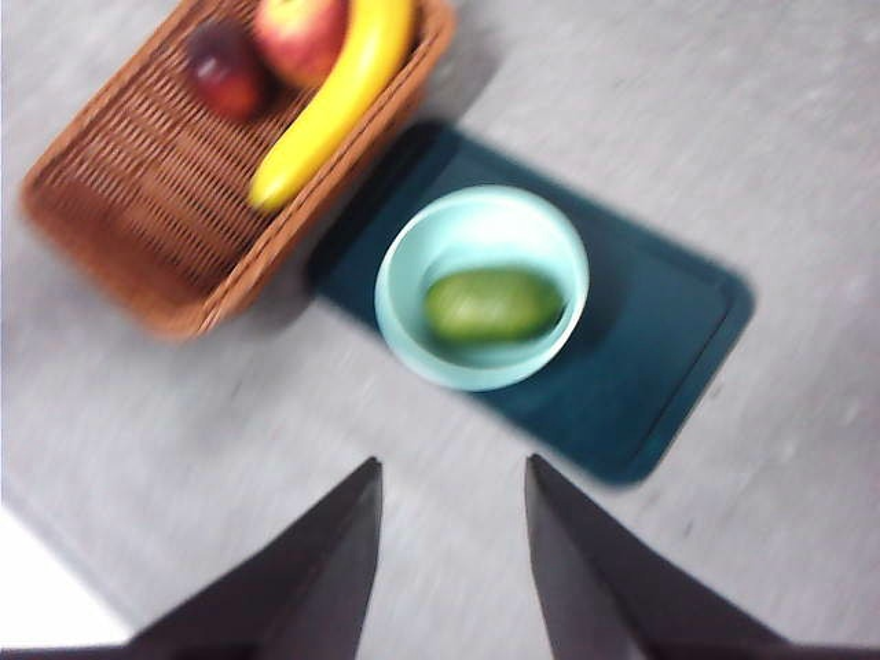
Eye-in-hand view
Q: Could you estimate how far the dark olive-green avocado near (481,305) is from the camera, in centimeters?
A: 35.8 centimeters.
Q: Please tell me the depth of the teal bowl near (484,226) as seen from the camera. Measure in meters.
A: 0.385 meters.
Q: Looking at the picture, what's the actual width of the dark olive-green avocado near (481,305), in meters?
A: 0.043 meters.
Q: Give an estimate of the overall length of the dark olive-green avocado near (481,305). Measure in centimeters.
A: 8.3 centimeters.
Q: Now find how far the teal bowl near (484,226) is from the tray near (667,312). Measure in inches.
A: 5.1 inches.
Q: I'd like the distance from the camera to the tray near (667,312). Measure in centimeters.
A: 39.4 centimeters.
